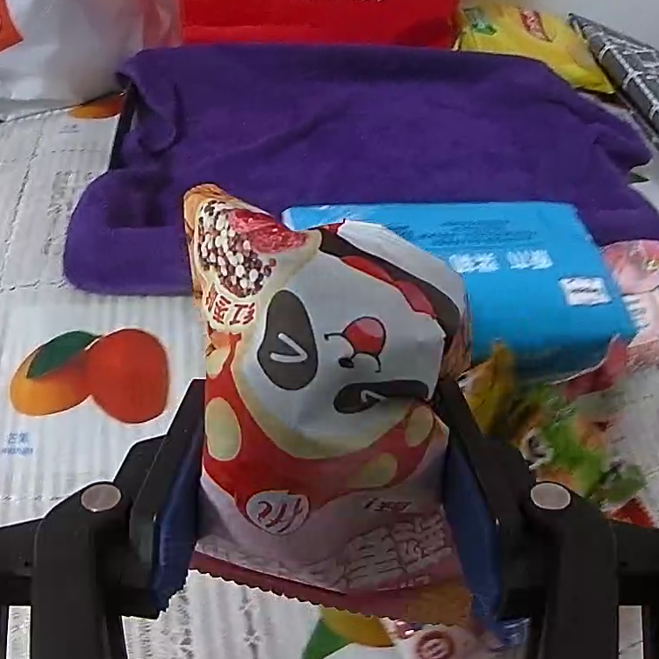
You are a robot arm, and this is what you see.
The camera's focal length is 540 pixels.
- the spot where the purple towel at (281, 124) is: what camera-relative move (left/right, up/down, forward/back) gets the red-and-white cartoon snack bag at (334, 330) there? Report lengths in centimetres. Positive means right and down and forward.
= [-3.2, -10.6, 29.6]
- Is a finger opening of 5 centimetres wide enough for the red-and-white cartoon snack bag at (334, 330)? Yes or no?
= Yes
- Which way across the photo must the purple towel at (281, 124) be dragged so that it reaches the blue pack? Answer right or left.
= right
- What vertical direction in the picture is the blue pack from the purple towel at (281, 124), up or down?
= down
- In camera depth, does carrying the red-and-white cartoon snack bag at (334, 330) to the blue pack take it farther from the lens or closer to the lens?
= farther
